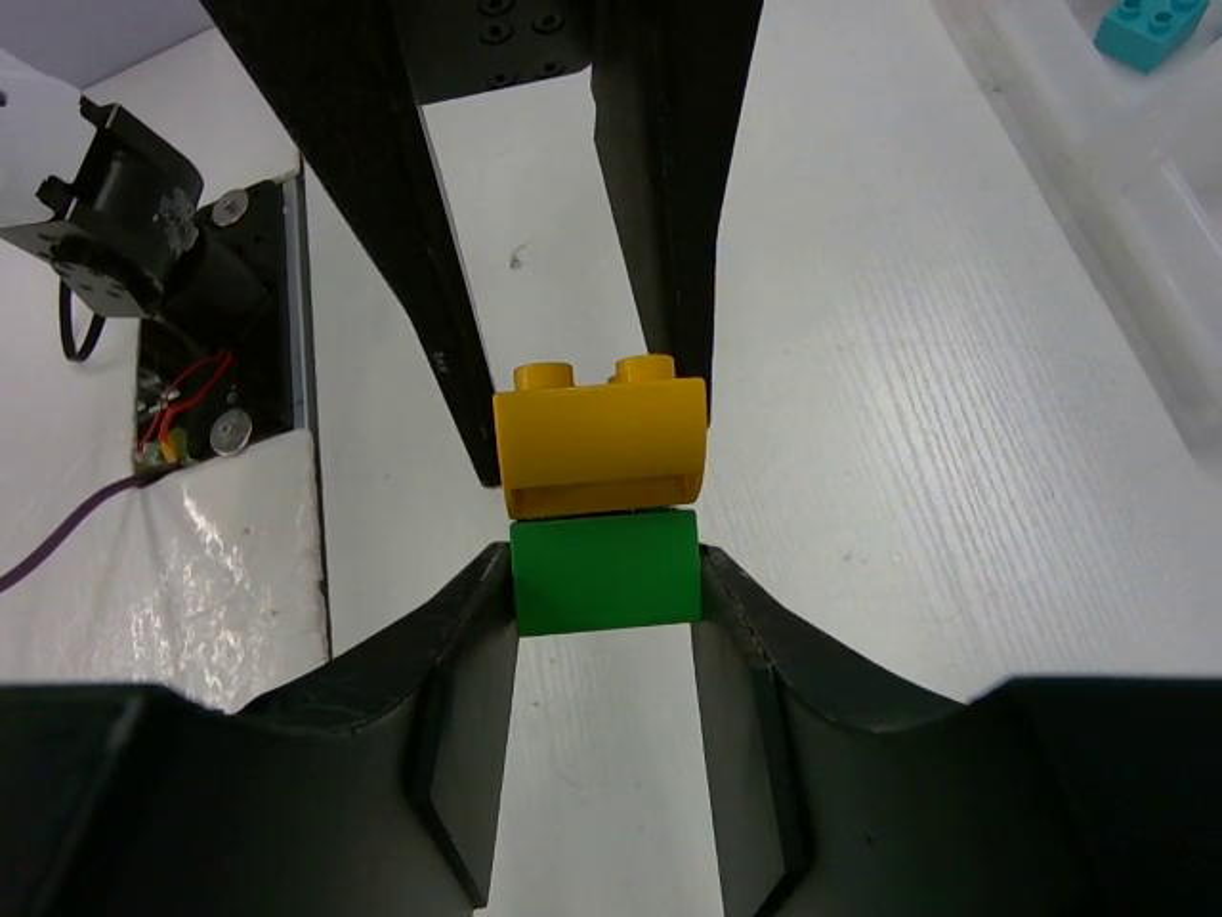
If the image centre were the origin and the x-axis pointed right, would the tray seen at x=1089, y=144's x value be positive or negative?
positive
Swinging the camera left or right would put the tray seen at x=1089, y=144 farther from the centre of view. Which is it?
left
